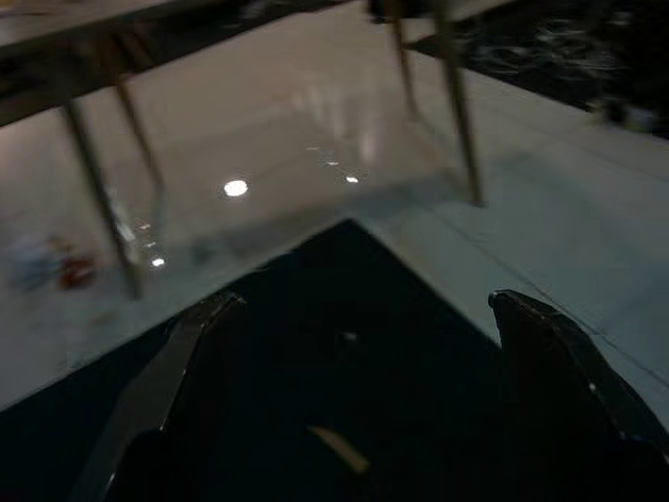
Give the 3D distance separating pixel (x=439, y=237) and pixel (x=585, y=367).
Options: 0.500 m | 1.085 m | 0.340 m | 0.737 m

1.085 m

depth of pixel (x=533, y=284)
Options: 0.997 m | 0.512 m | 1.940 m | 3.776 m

0.997 m

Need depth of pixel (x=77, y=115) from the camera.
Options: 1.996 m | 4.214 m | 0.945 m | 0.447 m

0.945 m

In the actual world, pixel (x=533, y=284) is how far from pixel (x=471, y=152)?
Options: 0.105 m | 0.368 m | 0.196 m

0.368 m

